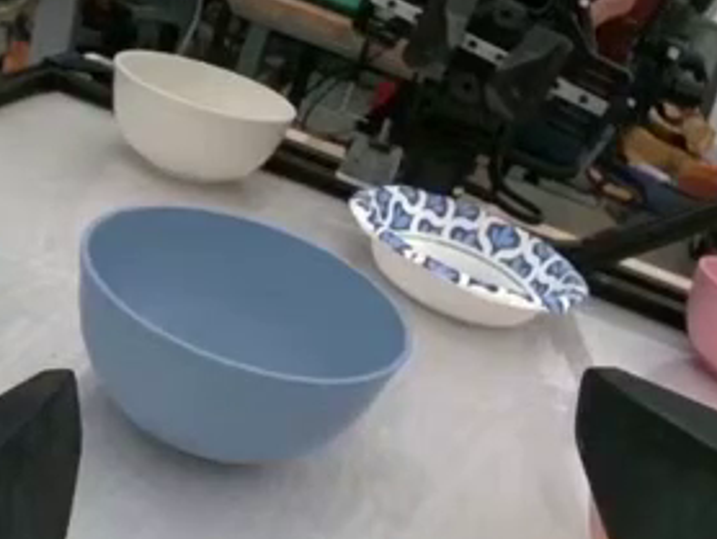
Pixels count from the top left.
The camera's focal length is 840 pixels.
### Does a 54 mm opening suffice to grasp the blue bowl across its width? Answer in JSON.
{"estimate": false}

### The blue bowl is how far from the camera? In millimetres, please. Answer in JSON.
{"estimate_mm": 437}

